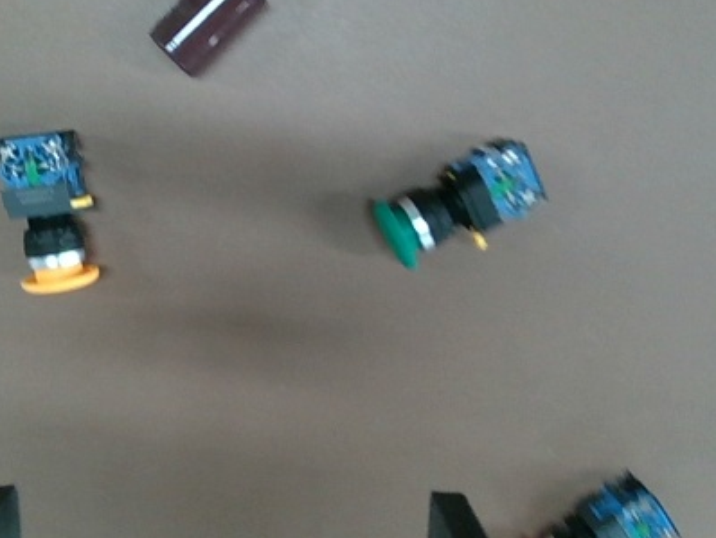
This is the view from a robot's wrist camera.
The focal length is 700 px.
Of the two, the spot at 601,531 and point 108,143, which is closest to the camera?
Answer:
Point 108,143.
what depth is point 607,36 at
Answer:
14.2 inches.
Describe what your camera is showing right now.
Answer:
Several push-button switches with blue contact blocks lie on a plain surface, with a dark maroon object at the top edge and dark gripper tips at the bottom.
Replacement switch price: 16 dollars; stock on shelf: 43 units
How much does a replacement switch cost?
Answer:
A replacement switch costs 16 dollars.
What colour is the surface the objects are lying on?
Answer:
Greyish brown
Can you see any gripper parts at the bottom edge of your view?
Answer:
Yes
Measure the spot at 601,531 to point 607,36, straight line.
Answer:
10.7 inches.
